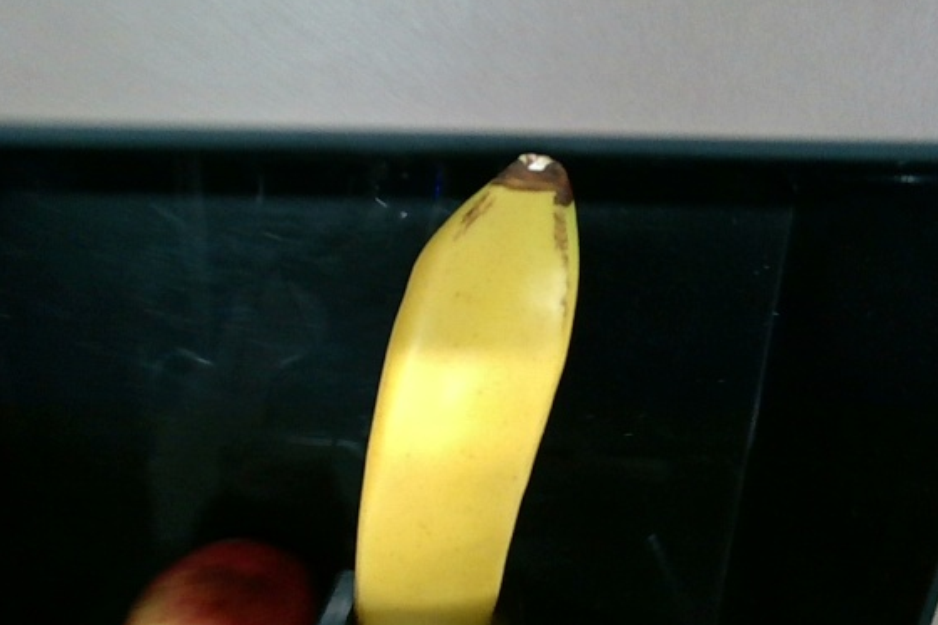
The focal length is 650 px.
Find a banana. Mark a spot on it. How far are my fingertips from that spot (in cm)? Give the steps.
Where the fingertips would meet: at (430, 608), depth ≈ 16.4 cm
Banana: at (478, 342), depth ≈ 12.4 cm
Forward = object depth - fingertip depth = 12.4 - 16.4 = -4.0 cm
Right of the fingertips ≈ 1.2 cm
Down from the fingertips ≈ -6.6 cm
Distance = sqrt(forward^2 + right^2 + down^2) = sqrt((-4.0)^2 + 1.2^2 + (-6.6)^2) = 7.8 cm
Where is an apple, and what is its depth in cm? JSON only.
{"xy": [237, 594], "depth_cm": 23.3}
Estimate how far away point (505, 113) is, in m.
0.222
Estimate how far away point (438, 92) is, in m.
0.220
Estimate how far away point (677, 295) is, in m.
0.245
